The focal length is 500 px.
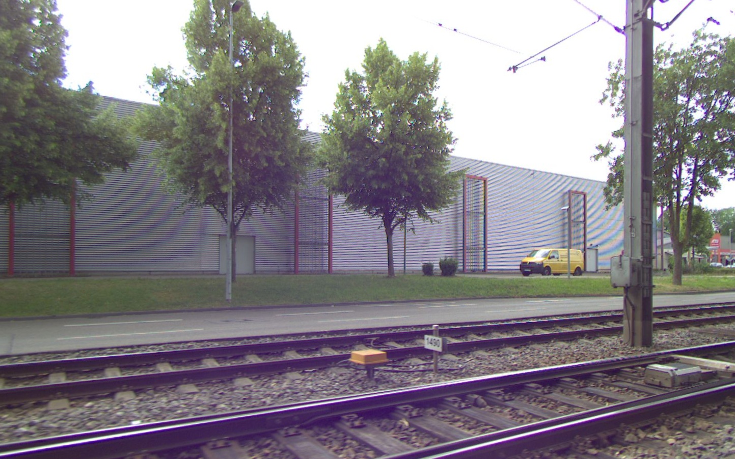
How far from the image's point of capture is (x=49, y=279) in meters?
18.7

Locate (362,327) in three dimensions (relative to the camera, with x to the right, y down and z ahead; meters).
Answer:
(-0.10, 1.84, 9.74)

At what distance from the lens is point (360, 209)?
30.4 m

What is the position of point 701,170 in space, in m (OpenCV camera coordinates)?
(19.36, -3.28, 30.21)

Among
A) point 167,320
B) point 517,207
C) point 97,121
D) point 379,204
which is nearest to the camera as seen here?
point 167,320

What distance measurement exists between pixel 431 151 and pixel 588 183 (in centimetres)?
3223

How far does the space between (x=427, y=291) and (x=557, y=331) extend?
14.6 metres

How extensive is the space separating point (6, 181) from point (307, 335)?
13.2 meters

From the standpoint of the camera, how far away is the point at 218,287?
66.0 feet

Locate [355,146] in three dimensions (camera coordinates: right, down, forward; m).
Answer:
(-0.64, -4.23, 26.75)

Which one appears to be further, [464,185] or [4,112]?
[464,185]

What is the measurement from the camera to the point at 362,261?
115 ft

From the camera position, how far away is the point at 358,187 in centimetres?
2952

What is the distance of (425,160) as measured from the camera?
2703 cm

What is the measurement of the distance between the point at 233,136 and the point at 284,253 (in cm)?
1141

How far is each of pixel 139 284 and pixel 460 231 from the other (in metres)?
26.9

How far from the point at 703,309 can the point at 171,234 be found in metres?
24.2

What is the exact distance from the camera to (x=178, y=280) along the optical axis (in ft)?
68.1

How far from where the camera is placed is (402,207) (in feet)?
93.6

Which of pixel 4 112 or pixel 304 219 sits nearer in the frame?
pixel 4 112

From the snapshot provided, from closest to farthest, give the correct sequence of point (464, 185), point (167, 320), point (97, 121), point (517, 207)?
point (167, 320) < point (97, 121) < point (464, 185) < point (517, 207)

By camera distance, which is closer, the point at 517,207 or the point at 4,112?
the point at 4,112

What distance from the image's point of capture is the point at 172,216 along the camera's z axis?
27.5 m
